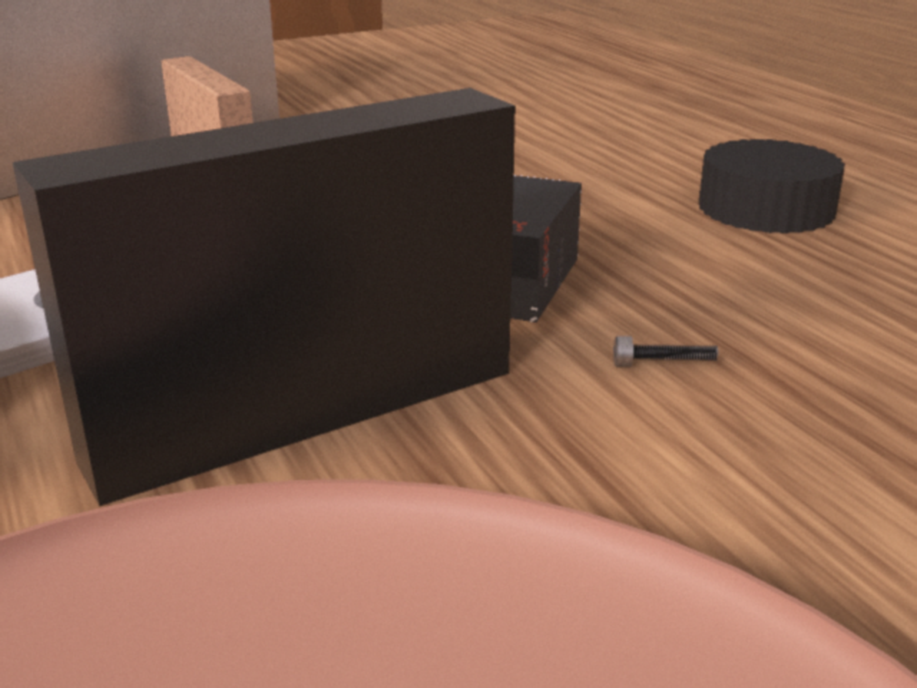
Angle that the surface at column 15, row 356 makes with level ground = 89°
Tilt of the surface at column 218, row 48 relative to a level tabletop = 90°
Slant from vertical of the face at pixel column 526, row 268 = 0°
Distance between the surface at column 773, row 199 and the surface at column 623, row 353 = 133 mm
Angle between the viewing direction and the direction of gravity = 62°
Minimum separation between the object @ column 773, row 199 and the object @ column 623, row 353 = 114 mm
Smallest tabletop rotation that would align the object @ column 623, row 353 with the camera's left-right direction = 2°
